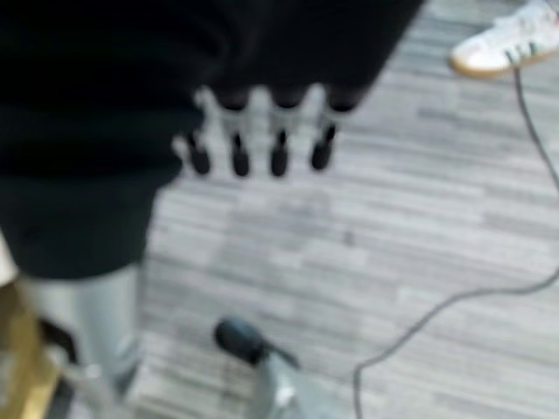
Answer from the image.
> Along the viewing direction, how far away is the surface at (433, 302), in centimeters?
about 56.2 centimeters
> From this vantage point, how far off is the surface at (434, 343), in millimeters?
about 542 millimeters
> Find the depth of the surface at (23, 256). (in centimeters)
about 16.5 centimeters
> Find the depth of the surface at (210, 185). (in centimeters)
about 67.9 centimeters
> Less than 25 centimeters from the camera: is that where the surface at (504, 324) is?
no
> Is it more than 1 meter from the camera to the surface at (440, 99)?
no
